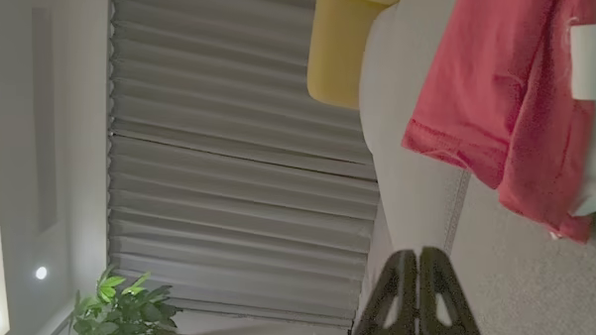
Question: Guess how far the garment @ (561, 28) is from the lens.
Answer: about 17 cm

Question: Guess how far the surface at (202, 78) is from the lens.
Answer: about 383 cm

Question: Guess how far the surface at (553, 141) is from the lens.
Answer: about 18 cm

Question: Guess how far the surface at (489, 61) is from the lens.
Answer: about 20 cm

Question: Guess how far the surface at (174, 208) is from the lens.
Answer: about 410 cm

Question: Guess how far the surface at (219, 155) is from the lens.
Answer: about 395 cm

